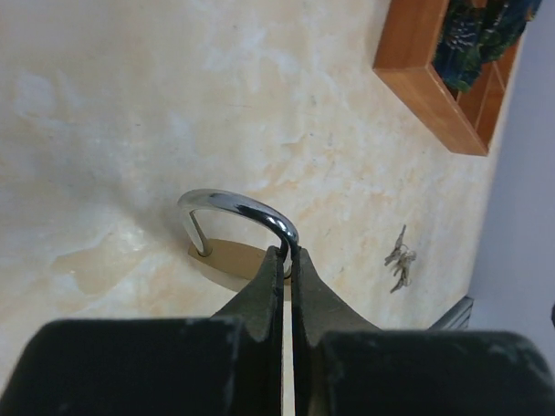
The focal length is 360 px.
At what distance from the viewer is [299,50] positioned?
9.41 inches

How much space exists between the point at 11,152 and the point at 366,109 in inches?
10.24

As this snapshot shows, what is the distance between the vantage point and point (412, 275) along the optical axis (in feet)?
1.62

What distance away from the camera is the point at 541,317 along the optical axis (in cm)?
73.0

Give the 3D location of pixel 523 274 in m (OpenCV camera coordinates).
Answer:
(0.528, 0.142, 0.741)

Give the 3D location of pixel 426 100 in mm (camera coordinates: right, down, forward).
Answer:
(144, -103, 339)

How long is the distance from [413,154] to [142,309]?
336 millimetres

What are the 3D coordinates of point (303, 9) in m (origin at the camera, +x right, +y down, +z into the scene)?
(0.017, -0.130, 0.233)

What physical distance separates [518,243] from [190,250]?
78.0 cm

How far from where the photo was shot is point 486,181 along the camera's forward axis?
685mm

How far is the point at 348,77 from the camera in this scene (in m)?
0.28

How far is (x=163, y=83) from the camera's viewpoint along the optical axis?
0.579ft

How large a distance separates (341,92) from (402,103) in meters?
0.11

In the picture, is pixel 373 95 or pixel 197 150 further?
pixel 373 95

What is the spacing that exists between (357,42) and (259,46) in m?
0.11

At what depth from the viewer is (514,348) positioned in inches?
1.24

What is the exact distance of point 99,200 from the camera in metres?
0.17

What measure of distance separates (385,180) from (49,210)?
304 mm

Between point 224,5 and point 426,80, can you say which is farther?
point 426,80

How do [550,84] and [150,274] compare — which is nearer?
[150,274]

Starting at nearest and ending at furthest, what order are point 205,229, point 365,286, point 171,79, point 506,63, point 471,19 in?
1. point 171,79
2. point 205,229
3. point 471,19
4. point 365,286
5. point 506,63

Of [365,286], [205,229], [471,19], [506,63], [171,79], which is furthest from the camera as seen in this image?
[506,63]

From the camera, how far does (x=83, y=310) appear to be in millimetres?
172
